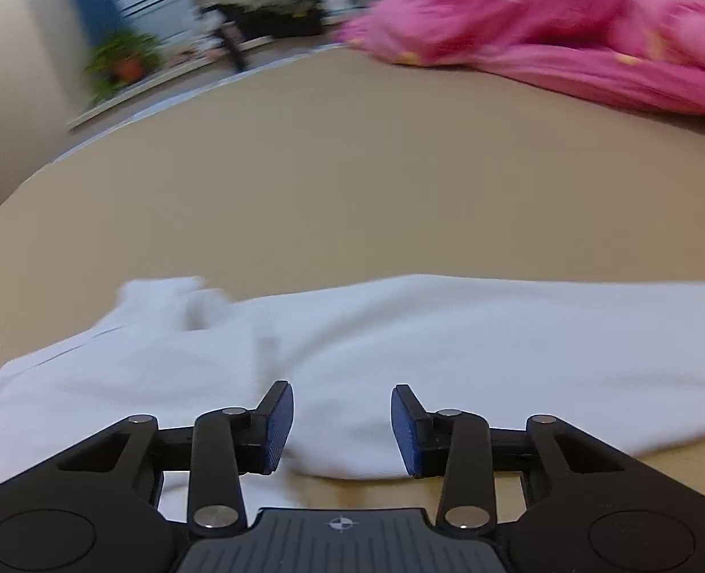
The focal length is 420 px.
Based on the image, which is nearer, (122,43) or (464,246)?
(464,246)

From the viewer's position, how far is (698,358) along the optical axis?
0.20 m

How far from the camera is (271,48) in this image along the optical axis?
1725 millimetres

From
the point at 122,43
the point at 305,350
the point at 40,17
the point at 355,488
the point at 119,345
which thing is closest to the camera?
the point at 355,488

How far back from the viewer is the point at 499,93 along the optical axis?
0.65 metres

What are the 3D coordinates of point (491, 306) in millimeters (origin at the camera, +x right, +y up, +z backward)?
(95, -13, -283)

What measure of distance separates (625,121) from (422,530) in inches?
25.79

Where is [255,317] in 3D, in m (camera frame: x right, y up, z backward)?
(-0.070, -0.022, -0.305)

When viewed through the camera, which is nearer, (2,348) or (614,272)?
(614,272)

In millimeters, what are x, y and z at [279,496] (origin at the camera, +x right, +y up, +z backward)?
(-41, -117, -217)

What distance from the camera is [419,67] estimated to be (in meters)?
0.87

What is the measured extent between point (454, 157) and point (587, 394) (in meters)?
0.36

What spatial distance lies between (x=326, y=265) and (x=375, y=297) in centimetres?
10.3

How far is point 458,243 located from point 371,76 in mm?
666

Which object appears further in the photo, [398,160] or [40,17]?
[40,17]

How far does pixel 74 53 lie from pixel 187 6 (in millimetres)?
730

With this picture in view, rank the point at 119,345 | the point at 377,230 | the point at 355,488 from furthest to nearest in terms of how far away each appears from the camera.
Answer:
the point at 377,230 → the point at 119,345 → the point at 355,488

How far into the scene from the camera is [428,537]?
2.10 inches

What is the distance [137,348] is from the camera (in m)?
0.32

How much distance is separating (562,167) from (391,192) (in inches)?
7.93

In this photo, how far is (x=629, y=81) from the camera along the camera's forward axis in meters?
0.49

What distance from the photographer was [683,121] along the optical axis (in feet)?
1.57

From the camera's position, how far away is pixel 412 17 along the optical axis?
818 millimetres
